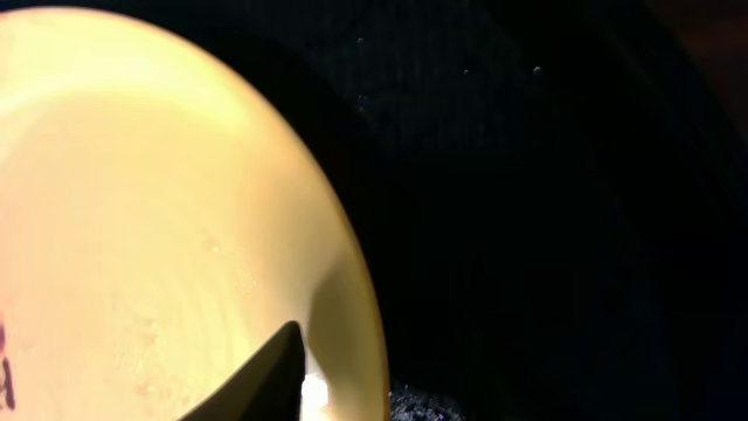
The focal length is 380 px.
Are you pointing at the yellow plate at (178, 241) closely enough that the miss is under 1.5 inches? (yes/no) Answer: no
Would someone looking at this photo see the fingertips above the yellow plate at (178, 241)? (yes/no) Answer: no
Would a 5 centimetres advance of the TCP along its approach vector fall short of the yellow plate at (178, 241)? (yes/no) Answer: no
